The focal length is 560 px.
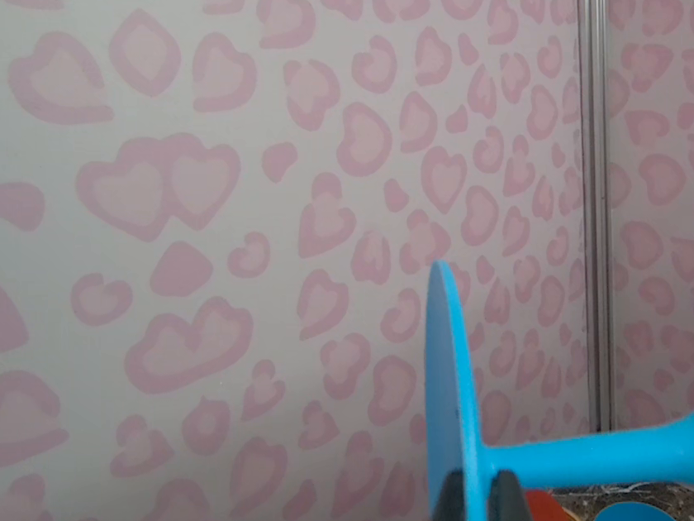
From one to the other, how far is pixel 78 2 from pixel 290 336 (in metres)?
0.313

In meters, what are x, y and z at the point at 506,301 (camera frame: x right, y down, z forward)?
(0.220, 0.053, 0.747)

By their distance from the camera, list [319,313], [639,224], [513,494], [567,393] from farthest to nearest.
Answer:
[567,393], [639,224], [319,313], [513,494]

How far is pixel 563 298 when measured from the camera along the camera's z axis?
818 millimetres

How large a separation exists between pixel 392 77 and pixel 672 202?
45.8 centimetres

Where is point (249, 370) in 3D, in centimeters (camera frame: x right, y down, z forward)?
(-8.1, 9.0, 56.2)

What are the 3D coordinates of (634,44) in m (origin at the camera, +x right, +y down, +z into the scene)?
(0.417, -0.294, 0.714)

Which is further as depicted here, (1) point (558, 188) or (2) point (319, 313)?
(1) point (558, 188)

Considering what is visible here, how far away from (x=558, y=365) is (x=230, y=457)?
507 mm

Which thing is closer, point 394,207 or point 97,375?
point 97,375

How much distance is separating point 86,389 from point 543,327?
1.874 feet

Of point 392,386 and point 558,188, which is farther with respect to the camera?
point 558,188

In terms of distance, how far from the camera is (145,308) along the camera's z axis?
505 millimetres

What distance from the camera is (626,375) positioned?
2.850 ft

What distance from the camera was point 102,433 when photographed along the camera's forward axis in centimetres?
50.3

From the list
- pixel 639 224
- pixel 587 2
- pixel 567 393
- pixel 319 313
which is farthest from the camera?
pixel 567 393

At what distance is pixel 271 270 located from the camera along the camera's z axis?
558 mm

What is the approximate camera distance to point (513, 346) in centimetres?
76.7

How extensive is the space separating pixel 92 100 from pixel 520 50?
1.633ft

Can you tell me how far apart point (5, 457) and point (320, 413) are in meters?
0.250

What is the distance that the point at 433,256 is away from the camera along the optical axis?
664 millimetres

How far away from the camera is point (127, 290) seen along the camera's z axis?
0.495m

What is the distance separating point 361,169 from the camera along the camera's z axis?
0.595m
